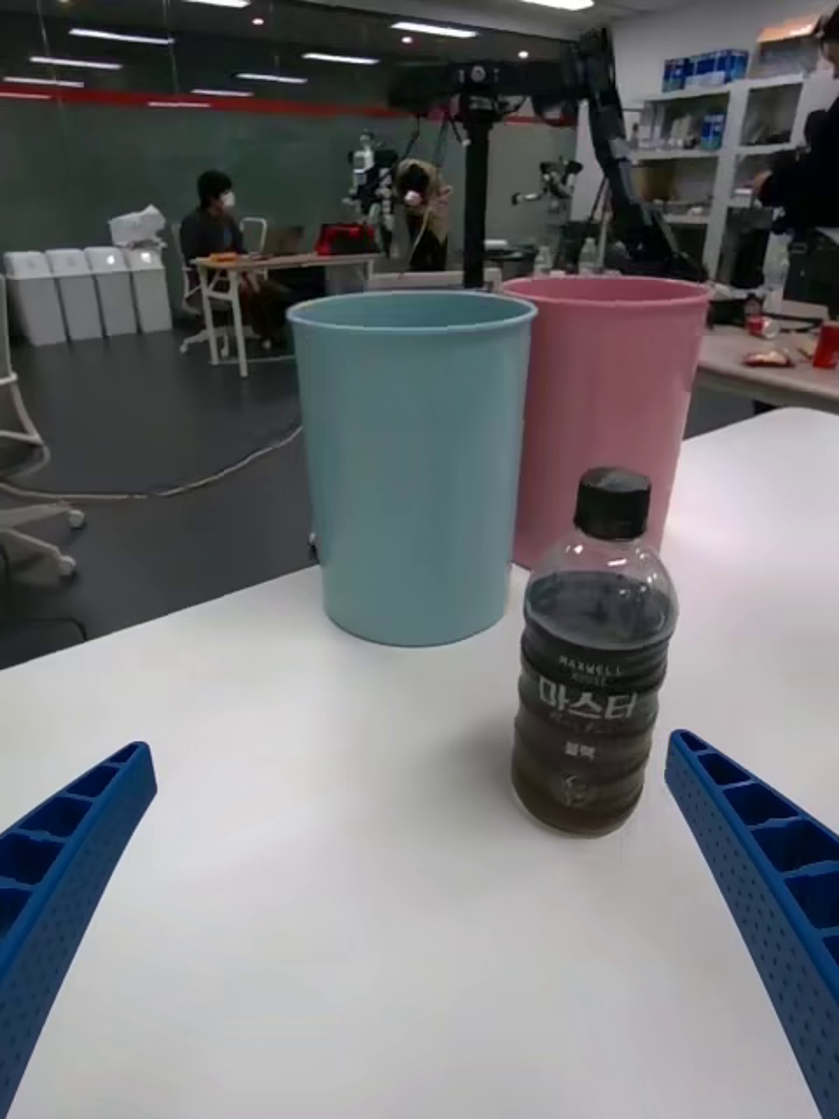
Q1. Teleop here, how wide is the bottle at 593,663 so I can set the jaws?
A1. 6.7 centimeters

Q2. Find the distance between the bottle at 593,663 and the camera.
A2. 29.5 centimeters

